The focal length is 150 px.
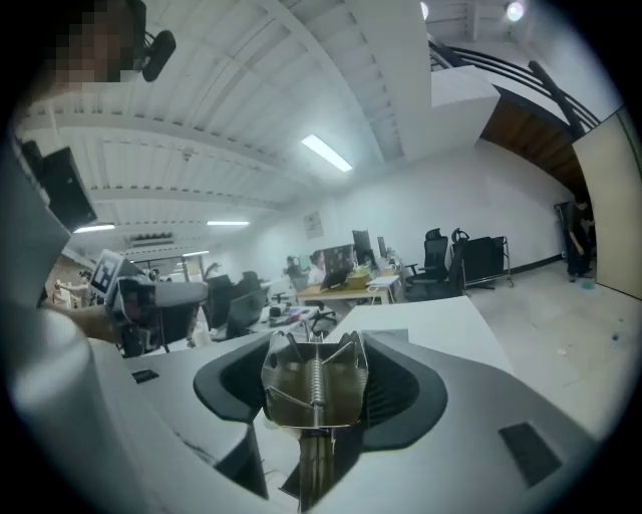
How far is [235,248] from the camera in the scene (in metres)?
6.122

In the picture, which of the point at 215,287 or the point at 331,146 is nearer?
the point at 215,287

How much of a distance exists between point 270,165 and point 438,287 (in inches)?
138.85

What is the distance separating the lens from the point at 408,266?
9.393ft

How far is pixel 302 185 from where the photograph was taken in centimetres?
430.4

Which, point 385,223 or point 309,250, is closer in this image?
point 385,223

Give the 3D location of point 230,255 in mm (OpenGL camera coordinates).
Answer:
(-3936, 115, -6192)

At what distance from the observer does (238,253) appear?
6.171 m

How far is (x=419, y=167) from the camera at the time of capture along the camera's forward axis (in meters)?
2.997

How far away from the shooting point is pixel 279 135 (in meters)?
2.192

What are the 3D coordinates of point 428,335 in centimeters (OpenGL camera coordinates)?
(42.3, -29.9, -47.2)

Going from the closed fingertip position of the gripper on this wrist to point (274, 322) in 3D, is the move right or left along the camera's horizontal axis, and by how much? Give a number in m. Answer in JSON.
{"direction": "left", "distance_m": 0.316}

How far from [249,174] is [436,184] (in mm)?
4417

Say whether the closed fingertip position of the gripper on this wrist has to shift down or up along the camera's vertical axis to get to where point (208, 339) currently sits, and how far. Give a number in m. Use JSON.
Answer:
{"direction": "down", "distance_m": 0.322}

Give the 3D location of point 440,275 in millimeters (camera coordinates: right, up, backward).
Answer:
(2237, -321, -2340)

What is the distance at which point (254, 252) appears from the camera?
5915 millimetres

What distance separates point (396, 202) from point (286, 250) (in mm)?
3645

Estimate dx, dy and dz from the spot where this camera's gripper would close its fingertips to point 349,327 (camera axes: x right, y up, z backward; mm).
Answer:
(171, -320, -656)

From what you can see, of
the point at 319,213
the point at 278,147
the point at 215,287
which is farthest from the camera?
the point at 319,213

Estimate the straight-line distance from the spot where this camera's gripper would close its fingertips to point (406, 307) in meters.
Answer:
0.889

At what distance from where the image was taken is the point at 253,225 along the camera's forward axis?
19.154 feet

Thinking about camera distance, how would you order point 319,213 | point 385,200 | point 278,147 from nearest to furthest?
1. point 278,147
2. point 385,200
3. point 319,213

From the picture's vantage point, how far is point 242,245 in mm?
6074

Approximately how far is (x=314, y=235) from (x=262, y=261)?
2547 mm

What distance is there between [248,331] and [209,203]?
3.937 metres

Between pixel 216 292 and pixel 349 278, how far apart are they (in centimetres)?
176.6

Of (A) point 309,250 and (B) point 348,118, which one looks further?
(A) point 309,250
